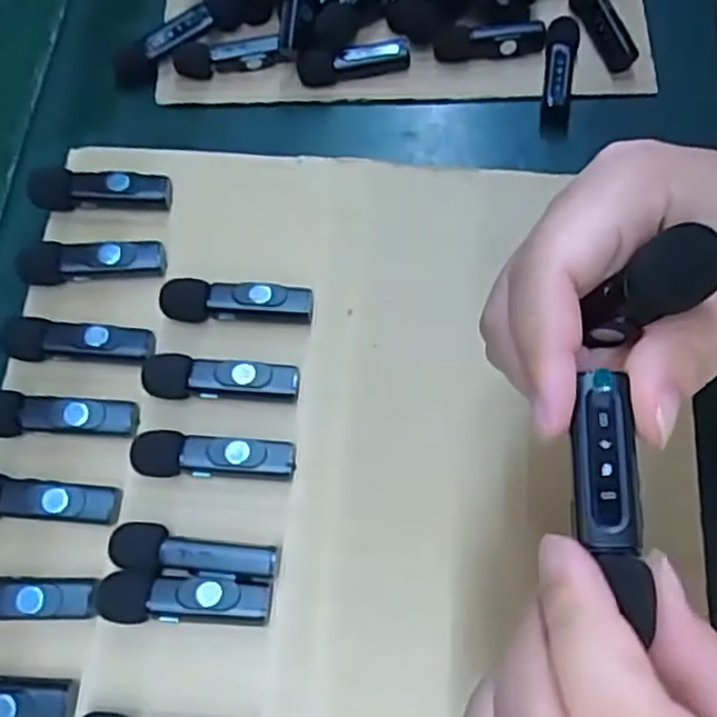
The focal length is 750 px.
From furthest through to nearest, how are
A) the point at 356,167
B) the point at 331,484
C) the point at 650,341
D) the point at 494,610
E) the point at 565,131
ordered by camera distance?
the point at 565,131 → the point at 356,167 → the point at 331,484 → the point at 494,610 → the point at 650,341

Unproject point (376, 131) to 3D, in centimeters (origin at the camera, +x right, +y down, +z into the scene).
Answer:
(1.1, -13.1, 43.7)

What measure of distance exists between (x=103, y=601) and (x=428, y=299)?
184mm

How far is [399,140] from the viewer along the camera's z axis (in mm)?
433

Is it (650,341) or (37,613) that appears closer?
(650,341)

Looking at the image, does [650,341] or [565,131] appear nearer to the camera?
[650,341]

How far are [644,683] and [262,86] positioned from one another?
393 millimetres

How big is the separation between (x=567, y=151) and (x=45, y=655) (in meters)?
0.359

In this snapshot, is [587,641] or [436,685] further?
[436,685]

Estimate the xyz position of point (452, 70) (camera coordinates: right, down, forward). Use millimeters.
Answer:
(56, -170, 443)

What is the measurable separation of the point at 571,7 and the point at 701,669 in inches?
15.94

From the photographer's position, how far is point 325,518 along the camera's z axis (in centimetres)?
31.1

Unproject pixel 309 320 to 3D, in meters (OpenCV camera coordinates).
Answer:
(-0.022, -0.017, 0.339)

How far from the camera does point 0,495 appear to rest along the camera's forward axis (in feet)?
1.003

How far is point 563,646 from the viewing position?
0.150 metres

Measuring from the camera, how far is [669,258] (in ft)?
0.609

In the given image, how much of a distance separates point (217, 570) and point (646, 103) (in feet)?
1.150

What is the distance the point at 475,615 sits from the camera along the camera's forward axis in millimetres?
275

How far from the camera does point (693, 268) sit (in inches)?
7.18

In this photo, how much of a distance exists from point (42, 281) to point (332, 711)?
0.735 ft

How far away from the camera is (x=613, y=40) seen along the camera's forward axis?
1.411 feet

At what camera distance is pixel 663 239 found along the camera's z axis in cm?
18.6

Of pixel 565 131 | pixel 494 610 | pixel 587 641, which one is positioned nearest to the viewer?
pixel 587 641
